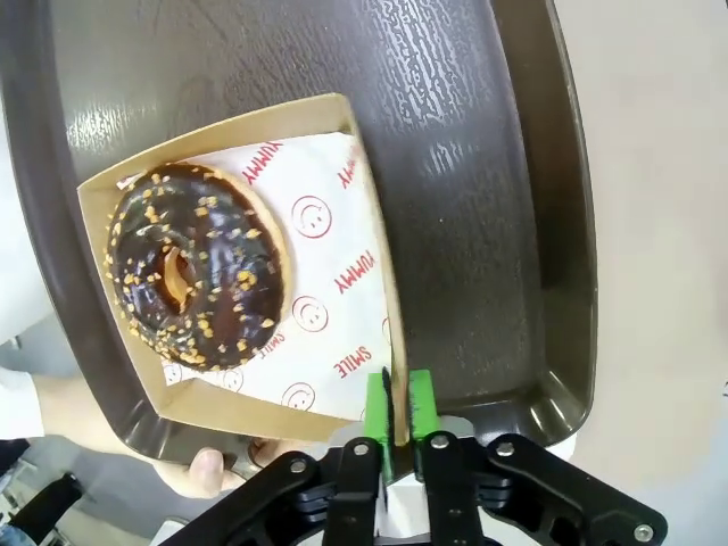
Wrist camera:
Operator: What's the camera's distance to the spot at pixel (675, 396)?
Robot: 458 millimetres
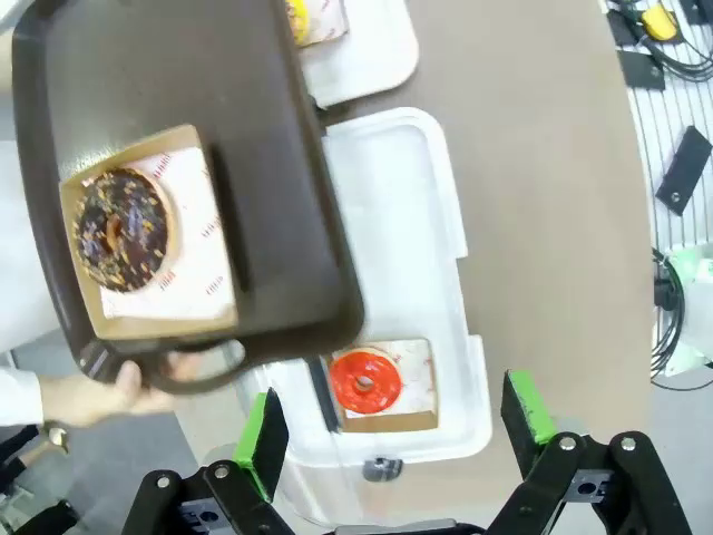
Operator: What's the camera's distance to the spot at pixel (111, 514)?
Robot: 1698 millimetres
